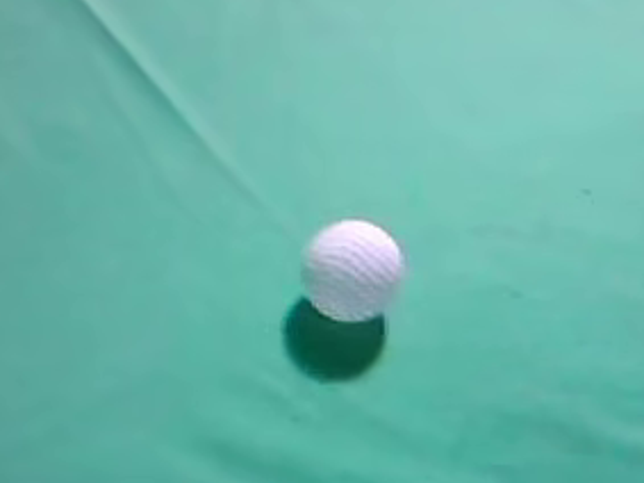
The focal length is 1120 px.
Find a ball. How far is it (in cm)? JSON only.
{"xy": [353, 260], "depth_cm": 41.6}
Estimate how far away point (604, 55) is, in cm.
57.8
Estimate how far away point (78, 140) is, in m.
0.493
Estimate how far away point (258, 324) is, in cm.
44.4
